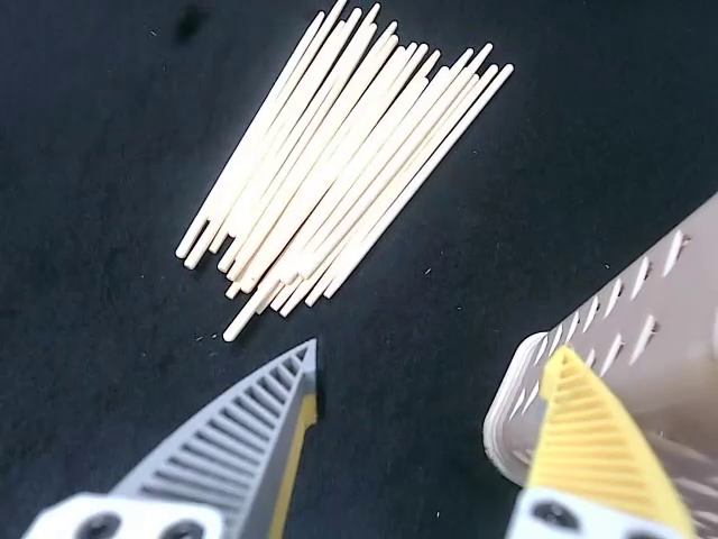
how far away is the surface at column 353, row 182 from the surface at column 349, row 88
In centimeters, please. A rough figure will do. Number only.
6

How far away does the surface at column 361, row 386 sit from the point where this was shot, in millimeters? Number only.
251

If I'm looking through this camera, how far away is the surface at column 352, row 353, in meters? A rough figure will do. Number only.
0.26

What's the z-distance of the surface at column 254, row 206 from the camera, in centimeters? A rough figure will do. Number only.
28

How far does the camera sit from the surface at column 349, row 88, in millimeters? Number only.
305

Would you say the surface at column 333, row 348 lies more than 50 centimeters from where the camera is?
no

